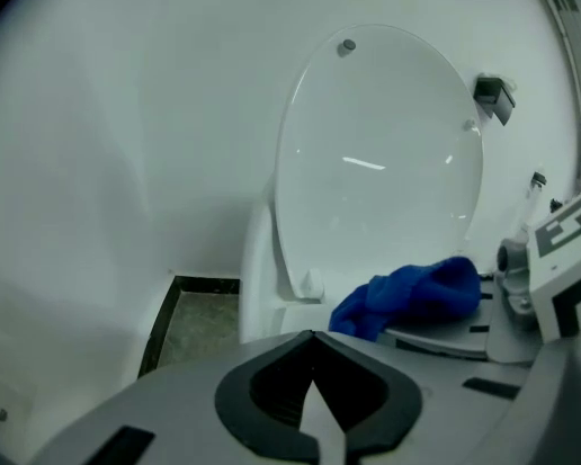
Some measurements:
the surface at x=269, y=216 camera range	0.189 m.
nearest pick (the surface at x=368, y=241, the surface at x=322, y=118)	The surface at x=322, y=118.
camera range to the surface at x=426, y=262	0.257 m.
